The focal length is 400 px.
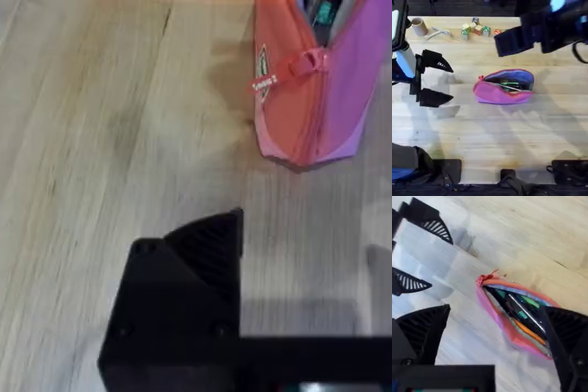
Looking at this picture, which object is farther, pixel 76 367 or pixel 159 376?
pixel 76 367

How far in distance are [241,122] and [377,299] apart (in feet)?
0.56

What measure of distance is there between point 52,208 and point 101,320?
94mm

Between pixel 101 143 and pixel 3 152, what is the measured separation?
0.08 meters

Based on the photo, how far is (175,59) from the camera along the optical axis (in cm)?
35.2

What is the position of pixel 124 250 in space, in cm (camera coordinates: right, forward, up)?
(-5.1, 29.9, -4.0)

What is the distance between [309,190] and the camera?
29.7 centimetres

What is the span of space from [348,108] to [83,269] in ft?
0.72

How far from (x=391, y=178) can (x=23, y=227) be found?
0.28 meters

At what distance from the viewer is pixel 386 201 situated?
0.29 m

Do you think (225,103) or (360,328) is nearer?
(360,328)

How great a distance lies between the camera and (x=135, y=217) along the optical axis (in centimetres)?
30.7

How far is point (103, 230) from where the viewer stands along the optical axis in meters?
0.31

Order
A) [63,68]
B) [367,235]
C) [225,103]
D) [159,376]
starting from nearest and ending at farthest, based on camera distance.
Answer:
[159,376] < [367,235] < [225,103] < [63,68]

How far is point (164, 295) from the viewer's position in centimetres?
13.6

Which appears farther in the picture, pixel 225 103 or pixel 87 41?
pixel 87 41

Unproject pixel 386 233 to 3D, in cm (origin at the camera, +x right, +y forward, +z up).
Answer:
(14.0, 27.9, -2.8)

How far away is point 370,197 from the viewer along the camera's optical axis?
11.39 inches

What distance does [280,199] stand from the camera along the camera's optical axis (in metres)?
0.30

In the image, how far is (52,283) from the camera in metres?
0.30

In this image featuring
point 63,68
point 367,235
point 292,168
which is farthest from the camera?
point 63,68

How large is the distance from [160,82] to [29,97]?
0.362 feet

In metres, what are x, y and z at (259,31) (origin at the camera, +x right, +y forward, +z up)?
(0.048, 0.297, 0.123)
